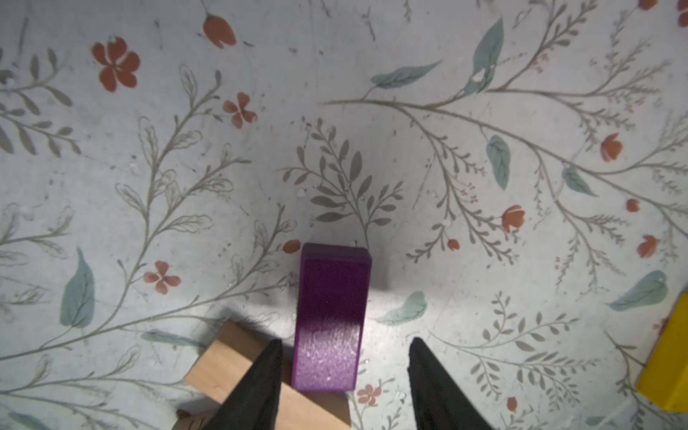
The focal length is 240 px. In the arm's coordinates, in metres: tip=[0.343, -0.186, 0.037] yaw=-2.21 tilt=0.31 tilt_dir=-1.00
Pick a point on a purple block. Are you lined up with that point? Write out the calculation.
Purple block: at (330, 316)
Where the gripper would land: (342, 343)
Error right in the picture: about -0.005 m
Error up in the picture: about 0.012 m
Picture right, in the arm's axes = (cos(yaw), sin(yaw)) = (cos(-2.21), sin(-2.21)) = (-0.597, -0.803)
Picture up, in the arm's axes = (-sin(yaw), cos(yaw)) = (0.803, -0.597)
Move = error right * picture right + error up * picture up = -0.005 * (-0.597, -0.803) + 0.012 * (0.803, -0.597) = (0.013, -0.003) m
New position = tip + move = (0.343, -0.186) + (0.013, -0.003) = (0.356, -0.189) m
Length of the move = sqrt(0.013^2 + (-0.003)^2) = 0.013 m
Lined up (within 0.02 m)? 0.013 < 0.02, so yes
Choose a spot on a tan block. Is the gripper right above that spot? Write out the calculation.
Tan block: at (230, 357)
Where the gripper would land: (342, 343)
Error right in the picture: about -0.046 m
Error up in the picture: about -0.005 m
Picture right, in the arm's axes = (cos(yaw), sin(yaw)) = (cos(-2.21), sin(-2.21)) = (-0.597, -0.803)
Picture up, in the arm's axes = (-sin(yaw), cos(yaw)) = (0.803, -0.597)
Move = error right * picture right + error up * picture up = -0.046 * (-0.597, -0.803) + (-0.005) * (0.803, -0.597) = (0.023, 0.040) m
New position = tip + move = (0.343, -0.186) + (0.023, 0.040) = (0.366, -0.146) m
Length of the move = sqrt(0.023^2 + 0.040^2) = 0.046 m
Lined up (within 0.02 m)? 0.046 >= 0.02, so no
